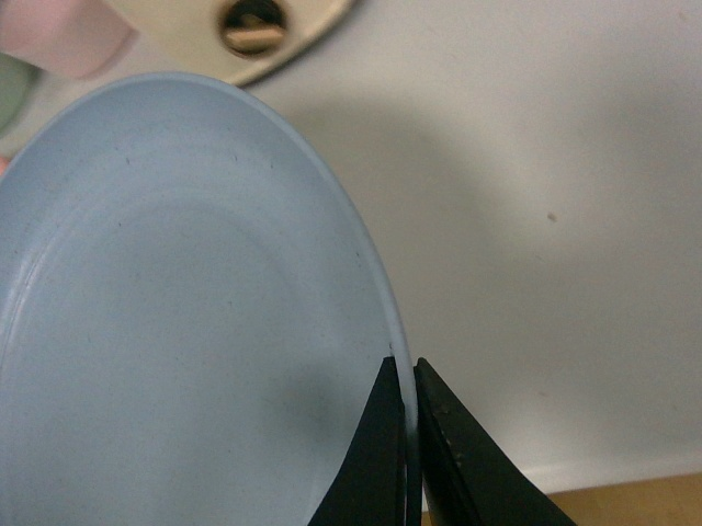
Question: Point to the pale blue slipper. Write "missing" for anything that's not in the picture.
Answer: missing

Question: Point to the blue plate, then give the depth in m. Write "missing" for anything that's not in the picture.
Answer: (163,330), 0.152 metres

